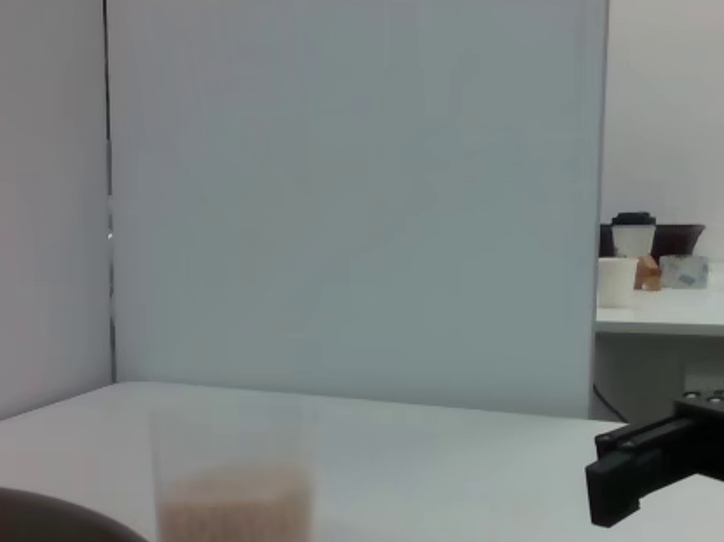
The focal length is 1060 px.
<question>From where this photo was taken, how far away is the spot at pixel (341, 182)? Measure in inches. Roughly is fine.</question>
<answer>32 in.</answer>
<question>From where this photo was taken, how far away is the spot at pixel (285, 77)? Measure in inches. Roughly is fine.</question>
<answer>32 in.</answer>
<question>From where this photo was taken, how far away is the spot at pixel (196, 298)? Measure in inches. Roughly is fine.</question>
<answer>34 in.</answer>
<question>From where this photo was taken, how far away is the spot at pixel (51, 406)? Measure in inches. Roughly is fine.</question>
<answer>31 in.</answer>
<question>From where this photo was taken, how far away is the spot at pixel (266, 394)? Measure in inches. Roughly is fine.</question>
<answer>33 in.</answer>
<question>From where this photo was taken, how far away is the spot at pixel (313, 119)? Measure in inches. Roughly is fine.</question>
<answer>32 in.</answer>
